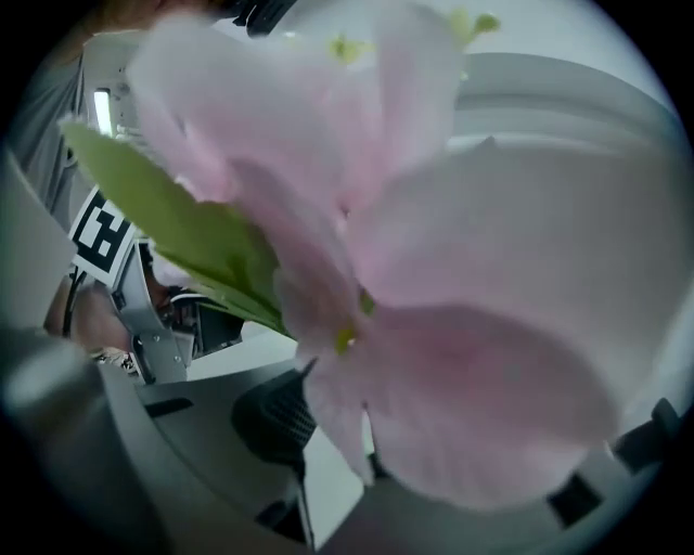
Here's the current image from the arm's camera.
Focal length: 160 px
**What is the distance between the camera and the spot at pixel (245, 359) in inches?**
14.4

**In the actual world, the spot at pixel (245, 359) is how far from the spot at pixel (272, 347) in inches?**
3.2

**Give the depth of the spot at pixel (272, 347) relative to the camera. Use inches.**
16.3

